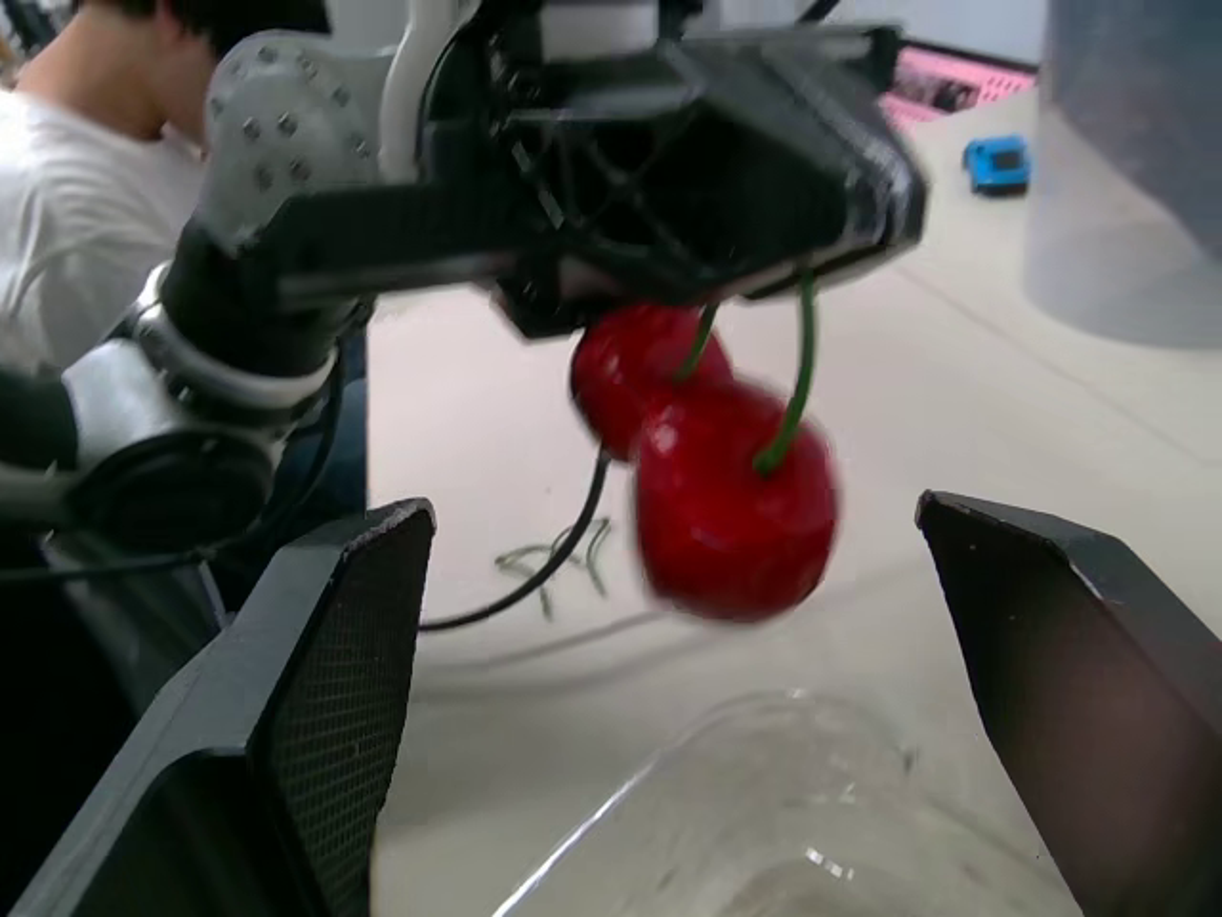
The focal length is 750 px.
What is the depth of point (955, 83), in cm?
89.1
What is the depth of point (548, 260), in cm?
12.1
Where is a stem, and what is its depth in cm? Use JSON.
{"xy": [774, 453], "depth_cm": 8.6}
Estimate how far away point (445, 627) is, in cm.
34.9
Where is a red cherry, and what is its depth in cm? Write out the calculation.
Location: (736, 539)
Edges: (636, 502), (837, 502)
Apparent size = 837 - 636 = 201 px
Real size ≈ 2.3 cm
Distance = focal length × real size / apparent size = 750 × 2.3 / 201 = 8.6 cm
